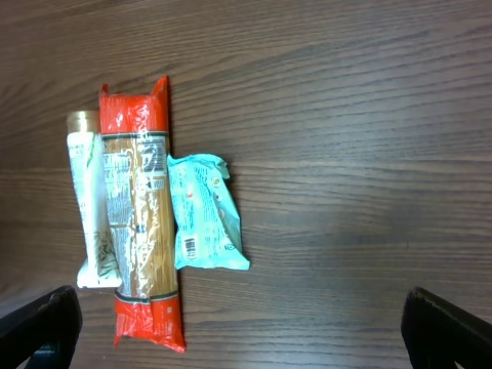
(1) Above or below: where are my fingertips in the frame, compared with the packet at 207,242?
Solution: below
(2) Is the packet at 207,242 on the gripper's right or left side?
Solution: left
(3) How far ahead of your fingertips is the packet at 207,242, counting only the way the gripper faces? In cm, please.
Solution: 22.4 cm
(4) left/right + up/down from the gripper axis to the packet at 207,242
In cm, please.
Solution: 3.6 cm left / 13.3 cm down
